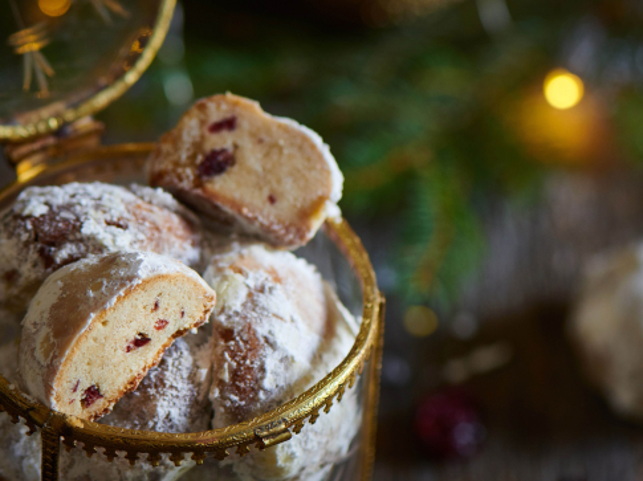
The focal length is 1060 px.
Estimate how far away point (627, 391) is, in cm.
29.1
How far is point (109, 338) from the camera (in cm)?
17.5
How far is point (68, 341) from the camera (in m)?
0.171
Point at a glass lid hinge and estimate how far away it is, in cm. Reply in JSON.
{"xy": [53, 146], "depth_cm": 22.8}
